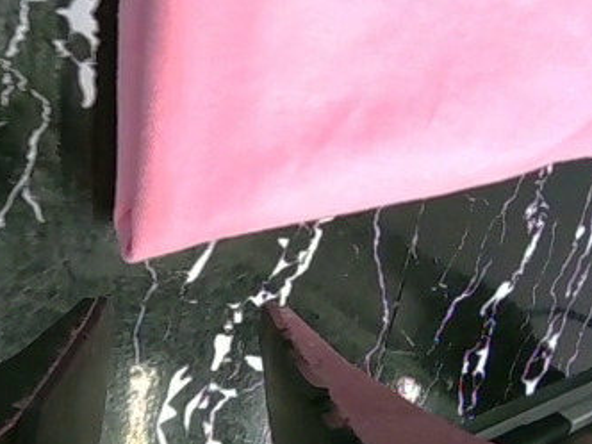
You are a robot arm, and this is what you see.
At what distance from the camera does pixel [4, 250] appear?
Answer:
16.9 centimetres
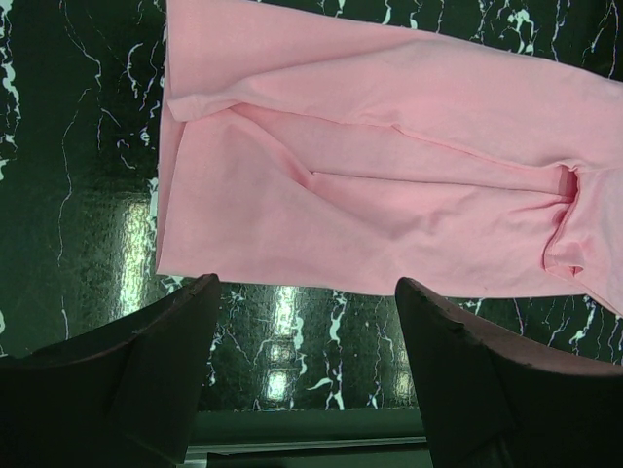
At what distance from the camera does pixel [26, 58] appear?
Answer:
26.1 centimetres
